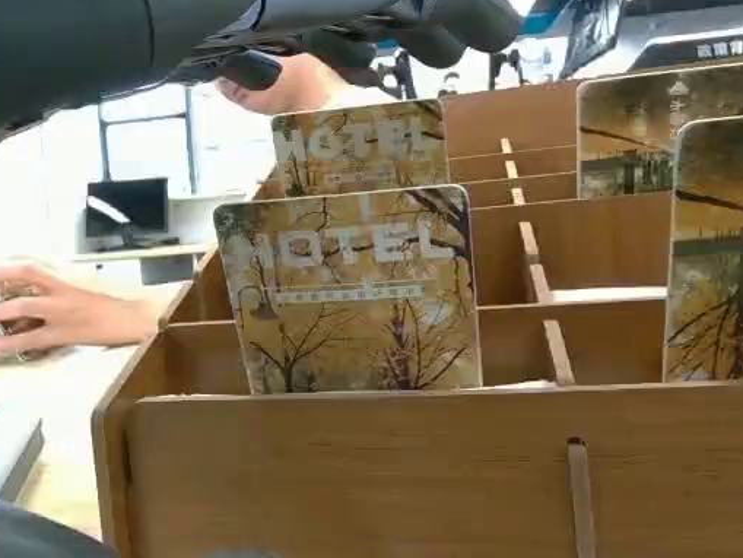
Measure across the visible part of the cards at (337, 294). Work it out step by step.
Physical span ≈ 5.0 cm
Opposite edges: (230, 302), (473, 285)
Apparent span = √((473 - 230)² + (302 - 285)²) = 244 px
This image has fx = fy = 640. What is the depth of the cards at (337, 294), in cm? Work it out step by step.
Distance from the camera = focal length · physical span / apparent span = 640 · 5.0 / 244 = 13.1 cm
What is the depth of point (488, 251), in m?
0.180
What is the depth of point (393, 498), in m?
0.119
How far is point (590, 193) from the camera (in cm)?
17.3
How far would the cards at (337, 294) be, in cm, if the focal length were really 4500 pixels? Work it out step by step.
Distance from the camera = focal length · physical span / apparent span = 4500 · 5.0 / 244 = 92.2 cm
